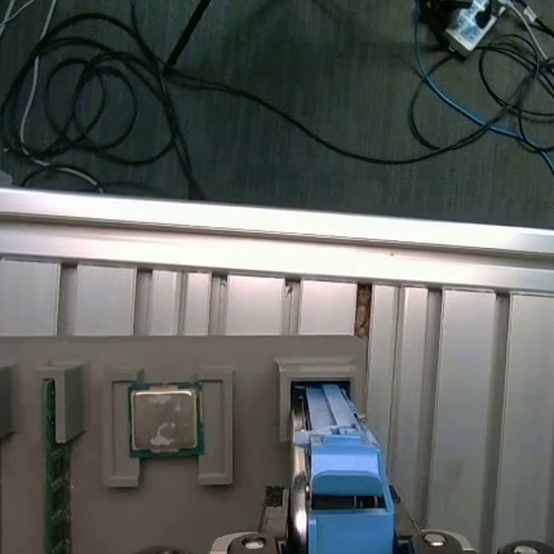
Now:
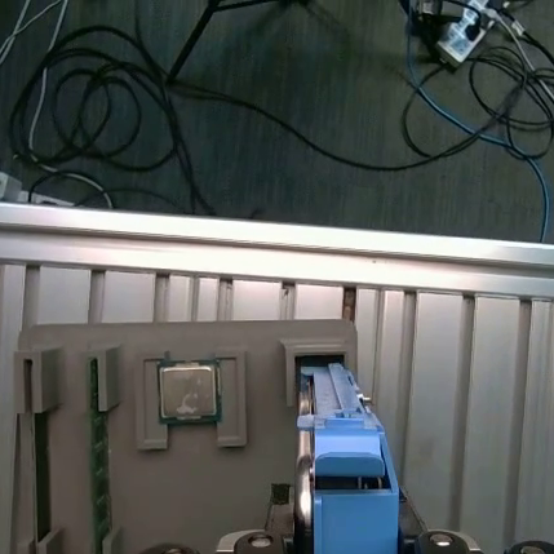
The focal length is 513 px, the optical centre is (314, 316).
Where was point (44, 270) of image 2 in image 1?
[5, 264]
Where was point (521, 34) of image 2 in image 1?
[533, 21]
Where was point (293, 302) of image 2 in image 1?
[298, 302]
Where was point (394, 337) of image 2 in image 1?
[416, 342]
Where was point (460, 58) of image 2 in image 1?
[470, 47]
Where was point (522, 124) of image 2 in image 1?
[534, 115]
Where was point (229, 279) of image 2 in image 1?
[223, 274]
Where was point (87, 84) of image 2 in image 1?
[80, 74]
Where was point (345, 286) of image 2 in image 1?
[359, 282]
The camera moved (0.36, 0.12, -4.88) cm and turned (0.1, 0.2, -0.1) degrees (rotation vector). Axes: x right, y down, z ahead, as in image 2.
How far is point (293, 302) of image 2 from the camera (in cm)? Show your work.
Same point in image 1: (298, 302)
Lens distortion: small
With the camera's turn undone = (298, 302) rotated by (-0.1, -0.2, 0.1) degrees = (296, 303)
Parallax in x = 296 - 293 = 3 px, too small to triangulate
Depth ≈ 33.3 cm
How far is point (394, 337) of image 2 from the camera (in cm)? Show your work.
Same point in image 1: (416, 342)
Lens distortion: small
With the camera's turn undone = (416, 342) rotated by (-0.1, -0.2, 0.1) degrees = (414, 343)
Parallax in x = 414 - 394 = 20 px
Pixels from centre = 414 - 314 = 100 px
Depth = (focal length × move right - pixels from centre × move ahead) / parallax = (513 × 0.36 - 100 × (-4.88)) / 20 = (184.68 - (-488)) / 20 = 672.68 / 20 = 33.6 cm
